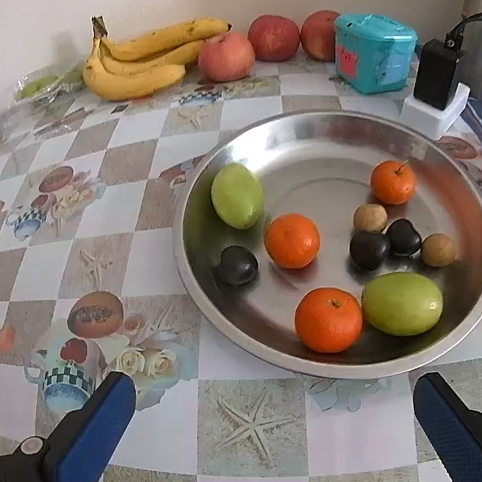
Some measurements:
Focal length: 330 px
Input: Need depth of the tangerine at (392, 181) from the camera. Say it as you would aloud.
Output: twenty-three centimetres
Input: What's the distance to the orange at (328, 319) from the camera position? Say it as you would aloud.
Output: eighteen centimetres
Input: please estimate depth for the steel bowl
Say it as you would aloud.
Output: twenty-eight centimetres
